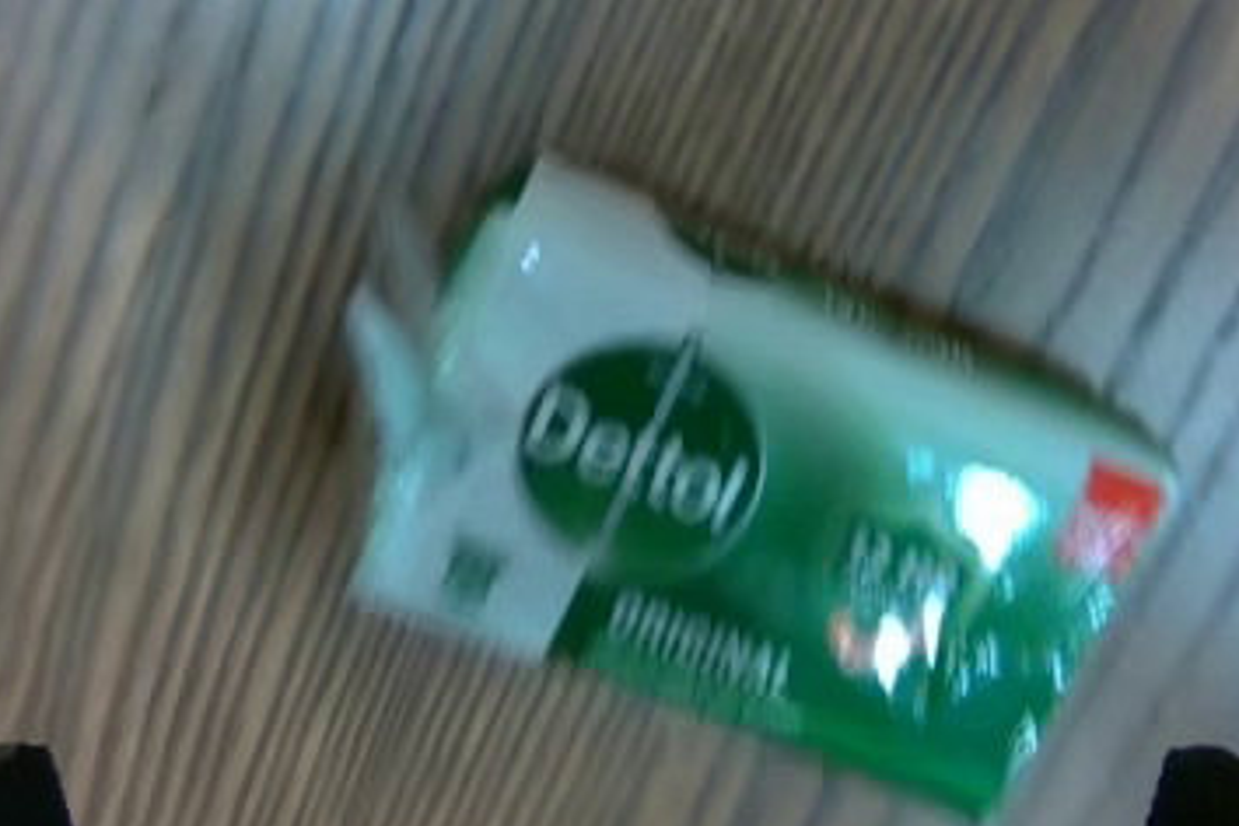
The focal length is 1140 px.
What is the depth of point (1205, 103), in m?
0.143
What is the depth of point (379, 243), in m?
0.149
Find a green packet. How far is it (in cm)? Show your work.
Position in the image: (750, 495)
Opposite edges: (353, 337), (1089, 643)
Size in pixels = sqrt((1089 - 353)**2 + (643 - 337)**2) = 797 px
Real size ~ 9.5 cm
Depth = focal length * real size / size in pixels = 1140 * 9.5 / 797 = 13.6 cm
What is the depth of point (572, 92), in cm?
14.3
